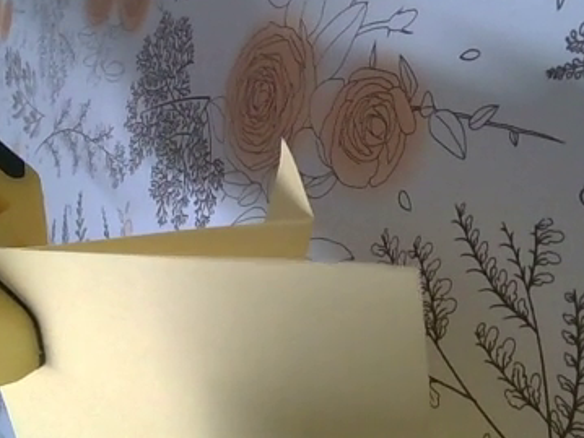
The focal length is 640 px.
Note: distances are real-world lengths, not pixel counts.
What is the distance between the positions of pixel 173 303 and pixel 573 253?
0.062m

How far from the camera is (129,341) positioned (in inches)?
3.95

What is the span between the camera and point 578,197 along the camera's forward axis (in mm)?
101

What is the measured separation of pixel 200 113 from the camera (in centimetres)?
19.8

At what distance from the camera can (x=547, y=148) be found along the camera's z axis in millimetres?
106

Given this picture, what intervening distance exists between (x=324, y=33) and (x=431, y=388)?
0.085 meters

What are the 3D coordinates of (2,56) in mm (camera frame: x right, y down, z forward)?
(-194, -109, 420)

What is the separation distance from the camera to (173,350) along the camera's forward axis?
0.096m

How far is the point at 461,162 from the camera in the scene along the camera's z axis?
0.119 m

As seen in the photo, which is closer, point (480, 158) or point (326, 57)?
point (480, 158)

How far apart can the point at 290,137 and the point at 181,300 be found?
3.09 inches

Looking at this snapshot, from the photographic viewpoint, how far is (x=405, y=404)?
76 millimetres

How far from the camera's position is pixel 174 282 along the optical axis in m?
0.090

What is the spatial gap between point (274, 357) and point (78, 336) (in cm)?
4.1

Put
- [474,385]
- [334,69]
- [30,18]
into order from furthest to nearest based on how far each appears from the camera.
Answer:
1. [30,18]
2. [334,69]
3. [474,385]

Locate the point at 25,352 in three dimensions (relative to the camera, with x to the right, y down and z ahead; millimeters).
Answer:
(-50, 25, 115)

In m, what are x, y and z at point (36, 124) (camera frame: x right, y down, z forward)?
(-0.139, -0.051, 0.342)

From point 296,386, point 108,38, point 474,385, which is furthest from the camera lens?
point 108,38

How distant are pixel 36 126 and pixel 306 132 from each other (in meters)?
0.236

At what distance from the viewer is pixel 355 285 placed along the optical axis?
73 mm

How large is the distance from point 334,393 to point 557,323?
4.2cm

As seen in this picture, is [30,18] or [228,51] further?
[30,18]
